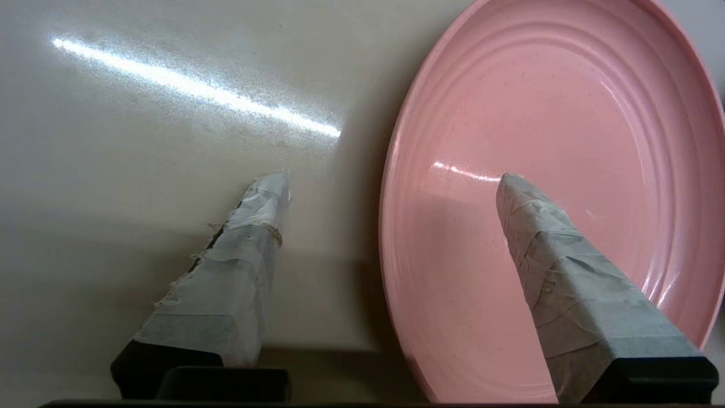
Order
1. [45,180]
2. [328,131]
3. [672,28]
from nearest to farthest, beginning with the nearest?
[45,180] < [328,131] < [672,28]

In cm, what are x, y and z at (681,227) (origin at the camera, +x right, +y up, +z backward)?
(17.5, -1.3, -20.5)

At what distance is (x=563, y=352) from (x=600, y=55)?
0.162 meters

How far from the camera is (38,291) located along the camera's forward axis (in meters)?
0.107

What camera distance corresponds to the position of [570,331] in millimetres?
84

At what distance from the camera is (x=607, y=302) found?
0.081m

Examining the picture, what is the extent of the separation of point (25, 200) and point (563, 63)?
216 mm

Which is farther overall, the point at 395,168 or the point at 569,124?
the point at 569,124

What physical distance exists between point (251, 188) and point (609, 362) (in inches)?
4.04

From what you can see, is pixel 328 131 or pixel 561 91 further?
pixel 561 91

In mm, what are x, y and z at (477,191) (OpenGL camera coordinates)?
(50, 5, -165)

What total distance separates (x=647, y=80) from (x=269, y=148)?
0.644ft

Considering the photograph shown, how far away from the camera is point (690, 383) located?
6.6cm

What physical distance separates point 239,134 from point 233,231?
0.044m

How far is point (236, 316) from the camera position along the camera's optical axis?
78mm

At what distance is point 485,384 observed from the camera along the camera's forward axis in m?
0.160

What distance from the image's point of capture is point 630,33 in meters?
0.181

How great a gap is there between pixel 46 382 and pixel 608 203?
246 millimetres

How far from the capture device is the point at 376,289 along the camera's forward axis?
15.3 cm

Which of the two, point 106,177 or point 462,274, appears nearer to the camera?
point 106,177

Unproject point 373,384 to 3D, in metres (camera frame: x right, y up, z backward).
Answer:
(0.004, -0.074, -0.153)

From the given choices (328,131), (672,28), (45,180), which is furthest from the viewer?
(672,28)

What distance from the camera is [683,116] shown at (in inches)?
7.84
